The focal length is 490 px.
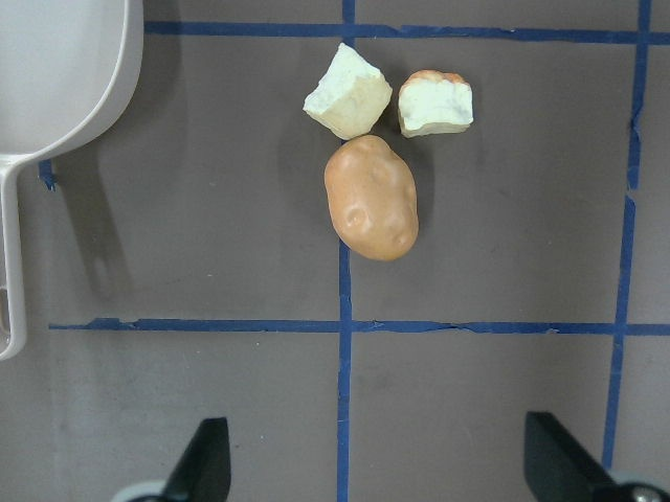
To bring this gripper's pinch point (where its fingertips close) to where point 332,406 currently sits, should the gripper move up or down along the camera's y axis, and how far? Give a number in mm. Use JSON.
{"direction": "down", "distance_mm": 69}

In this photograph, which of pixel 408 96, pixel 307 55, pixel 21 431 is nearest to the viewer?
pixel 408 96

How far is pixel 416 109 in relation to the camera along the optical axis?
1.092 ft

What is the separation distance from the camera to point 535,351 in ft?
1.30

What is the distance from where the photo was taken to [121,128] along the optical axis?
373 mm

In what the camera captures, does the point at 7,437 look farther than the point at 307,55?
Yes

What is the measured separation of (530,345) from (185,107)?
0.33 m

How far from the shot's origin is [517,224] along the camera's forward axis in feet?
1.26

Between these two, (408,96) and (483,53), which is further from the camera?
(483,53)

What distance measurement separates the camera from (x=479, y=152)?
379 millimetres

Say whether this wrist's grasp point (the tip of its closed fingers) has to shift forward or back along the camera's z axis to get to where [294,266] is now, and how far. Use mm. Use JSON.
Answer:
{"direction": "forward", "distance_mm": 227}

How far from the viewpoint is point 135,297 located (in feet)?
1.27

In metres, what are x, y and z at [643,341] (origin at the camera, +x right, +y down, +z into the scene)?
(0.251, 0.074, 0.397)

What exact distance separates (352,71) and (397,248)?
0.13 meters

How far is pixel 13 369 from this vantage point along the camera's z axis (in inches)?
15.38

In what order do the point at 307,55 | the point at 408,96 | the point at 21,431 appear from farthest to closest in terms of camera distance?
1. the point at 21,431
2. the point at 307,55
3. the point at 408,96

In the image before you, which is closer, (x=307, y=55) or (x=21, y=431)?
(x=307, y=55)

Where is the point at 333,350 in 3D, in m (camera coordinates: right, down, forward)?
(-0.003, 0.081, 0.394)

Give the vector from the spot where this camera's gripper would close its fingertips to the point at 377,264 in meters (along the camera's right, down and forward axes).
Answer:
(0.020, -0.047, 0.227)

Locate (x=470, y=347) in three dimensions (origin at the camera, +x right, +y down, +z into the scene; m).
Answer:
(0.108, 0.079, 0.395)

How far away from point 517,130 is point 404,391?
0.23 meters

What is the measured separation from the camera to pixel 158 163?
14.84 inches

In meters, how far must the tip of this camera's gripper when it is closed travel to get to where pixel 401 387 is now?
0.25

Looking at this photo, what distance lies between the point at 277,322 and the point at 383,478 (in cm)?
15.8

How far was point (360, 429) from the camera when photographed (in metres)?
0.40

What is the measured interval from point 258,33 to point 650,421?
446mm

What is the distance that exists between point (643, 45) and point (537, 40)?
0.08 metres
